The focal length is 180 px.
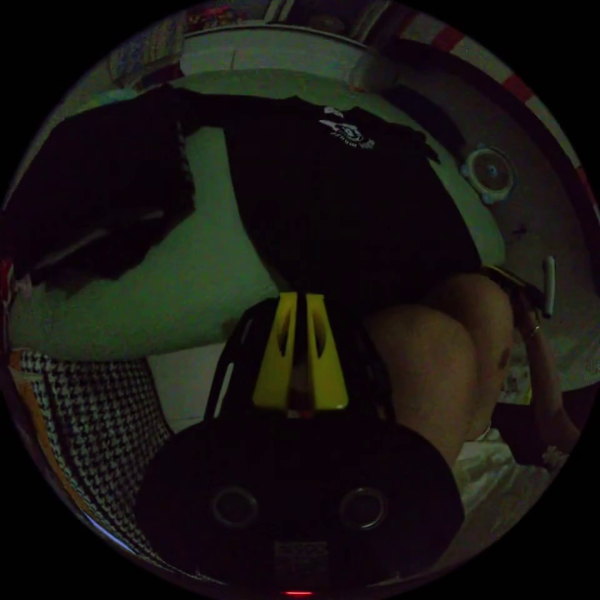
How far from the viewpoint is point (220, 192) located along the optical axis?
0.833ft

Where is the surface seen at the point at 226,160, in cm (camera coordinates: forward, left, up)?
(26.3, 15.3, 29.1)

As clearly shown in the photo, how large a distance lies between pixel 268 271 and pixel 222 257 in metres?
0.076

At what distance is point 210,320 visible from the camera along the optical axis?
0.238m

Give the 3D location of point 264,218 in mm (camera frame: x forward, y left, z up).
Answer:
(266, 63, 144)

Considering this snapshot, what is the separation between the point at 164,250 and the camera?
0.224 metres

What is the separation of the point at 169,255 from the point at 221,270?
9.5 centimetres

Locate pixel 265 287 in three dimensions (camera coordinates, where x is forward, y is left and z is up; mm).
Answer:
(264, 56, 27)

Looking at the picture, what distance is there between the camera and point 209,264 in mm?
242

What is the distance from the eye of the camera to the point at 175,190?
0.635 feet

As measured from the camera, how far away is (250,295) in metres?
0.257

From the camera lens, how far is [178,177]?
0.616 feet

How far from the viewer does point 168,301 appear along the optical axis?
22.1 centimetres

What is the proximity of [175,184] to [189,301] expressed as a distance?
0.610ft

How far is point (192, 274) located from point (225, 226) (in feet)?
0.303

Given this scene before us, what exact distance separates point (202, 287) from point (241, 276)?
62 millimetres

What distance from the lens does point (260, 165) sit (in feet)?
0.878
